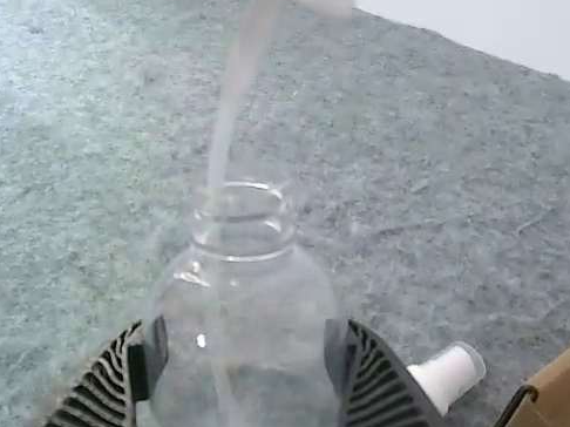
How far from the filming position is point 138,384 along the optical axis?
0.112m

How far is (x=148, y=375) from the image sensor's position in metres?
0.118

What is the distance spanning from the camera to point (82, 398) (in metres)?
0.095

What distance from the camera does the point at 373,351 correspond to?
0.366ft
